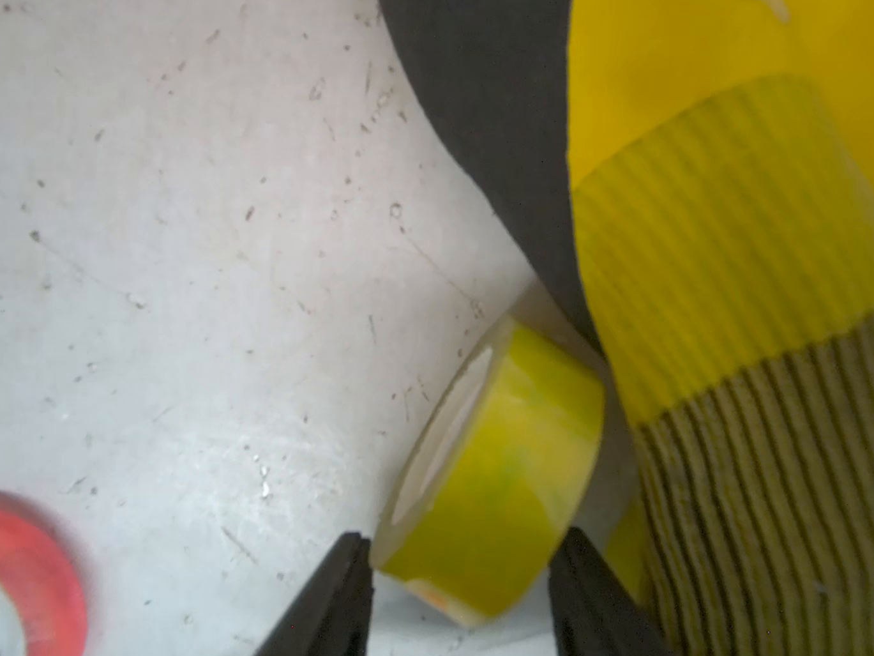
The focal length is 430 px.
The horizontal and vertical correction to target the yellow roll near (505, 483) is 0 in to the right and 1 in up.
